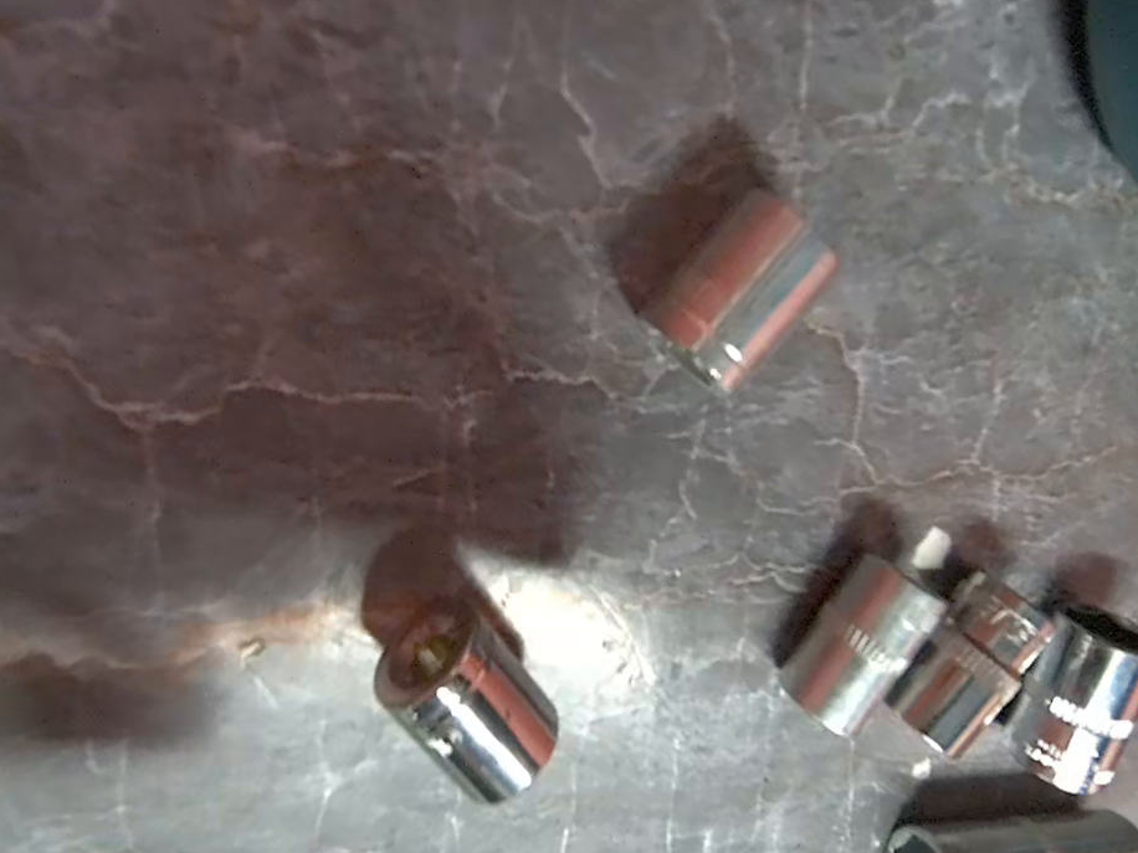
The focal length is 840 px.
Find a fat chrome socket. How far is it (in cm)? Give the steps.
Pixel: (465, 699)
Edges: (405, 631), (538, 773)
Size in the image = √((538 − 405)² + (773 − 631)²) = 195 px
Physical size ≈ 2.4 cm
Distance from the camera = focal length × physical size ÷ size in the image = 840 × 2.4 ÷ 195 = 10.3 cm
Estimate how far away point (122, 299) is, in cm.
9.3
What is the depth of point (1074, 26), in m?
0.111
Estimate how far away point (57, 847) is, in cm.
11.3
